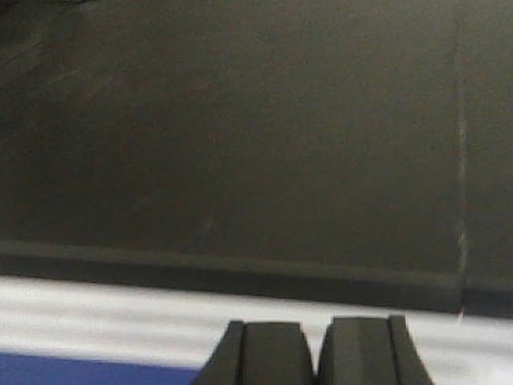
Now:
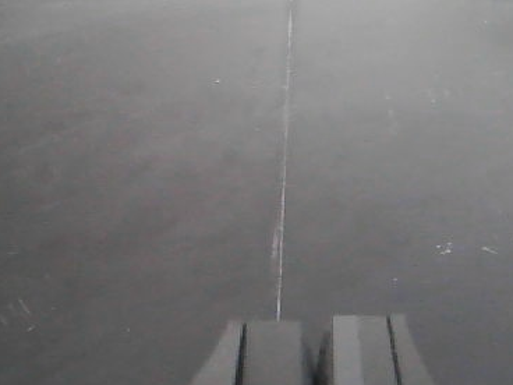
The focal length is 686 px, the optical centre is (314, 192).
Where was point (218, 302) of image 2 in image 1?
[418, 91]
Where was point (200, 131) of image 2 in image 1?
[392, 5]
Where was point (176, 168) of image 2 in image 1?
[378, 24]
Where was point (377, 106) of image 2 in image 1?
out of view
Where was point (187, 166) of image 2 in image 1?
[386, 24]
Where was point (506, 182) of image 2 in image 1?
out of view
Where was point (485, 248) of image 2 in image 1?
out of view
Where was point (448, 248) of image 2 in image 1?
out of view
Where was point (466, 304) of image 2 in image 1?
out of view
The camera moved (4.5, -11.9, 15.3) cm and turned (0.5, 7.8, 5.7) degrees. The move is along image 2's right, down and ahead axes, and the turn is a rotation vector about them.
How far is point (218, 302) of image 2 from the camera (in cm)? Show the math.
Same point in image 1: (418, 91)
Lens distortion: small
Without the rotation = (418, 91) rotated by (-0.5, -7.8, -5.7) degrees = (314, 93)
Disparity in y = 93 − 302 = -209 px
Pixels from centre = 93 − 192 = -99 px
Depth = (focal length × move down − pixels from centre × move ahead) / disparity = (686 × (-11.9) − (-99) × 15.3) / (-209) = (-8163.4 − (-1514.7)) / (-209) = -6648.7 / (-209) = 31.8 cm
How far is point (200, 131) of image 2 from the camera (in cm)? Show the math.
Same point in image 1: (392, 5)
Lens distortion: small
Without the rotation = (392, 5) rotated by (-0.5, -7.8, -5.7) degrees = (280, 10)
Disparity in y = 10 − 131 = -121 px
Pixels from centre = 10 − 192 = -182 px
Depth = (focal length × move down − pixels from centre × move ahead) / disparity = (686 × (-11.9) − (-182) × 15.3) / (-121) = (-8163.4 − (-2784.6)) / (-121) = -5378.8 / (-121) = 44.5 cm
